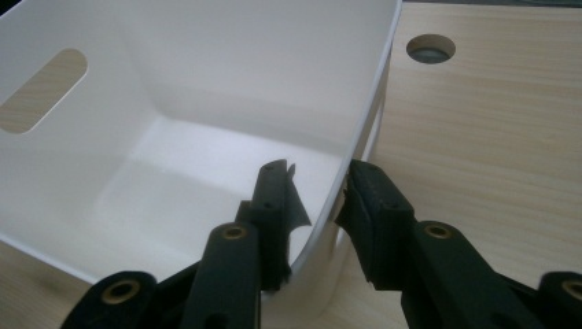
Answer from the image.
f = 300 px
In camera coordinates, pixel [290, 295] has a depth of 8.5 centimetres.
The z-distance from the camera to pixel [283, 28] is 22.4 centimetres.
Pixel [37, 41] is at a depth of 22.1 centimetres.
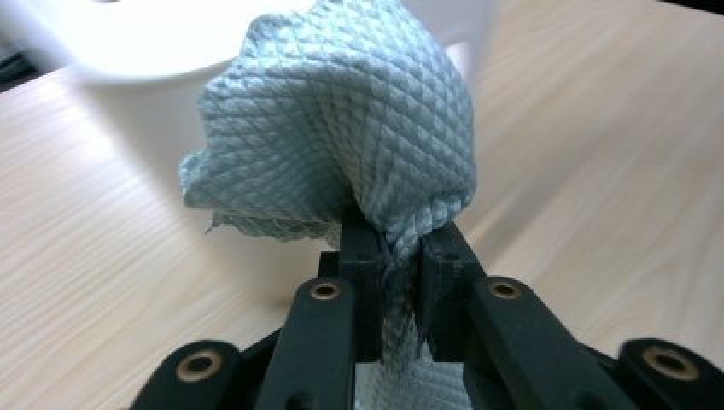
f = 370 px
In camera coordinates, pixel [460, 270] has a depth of 7.6 centimetres.
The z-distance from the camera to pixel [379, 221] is 9.1 centimetres.
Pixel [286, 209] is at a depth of 9.5 centimetres.
